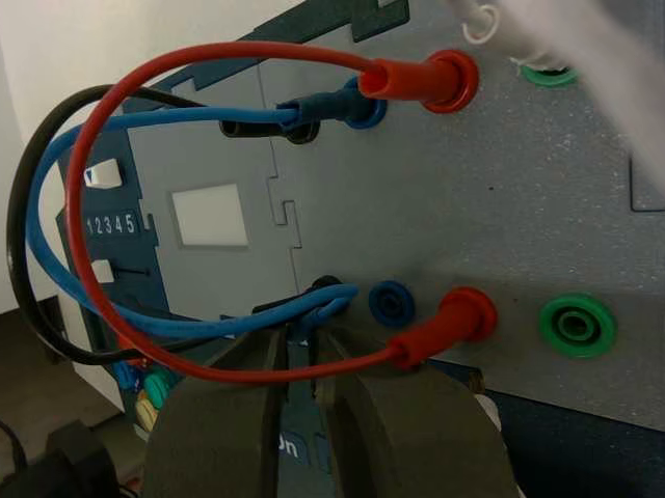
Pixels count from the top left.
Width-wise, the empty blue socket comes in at 14mm.
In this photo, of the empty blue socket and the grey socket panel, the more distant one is the empty blue socket.
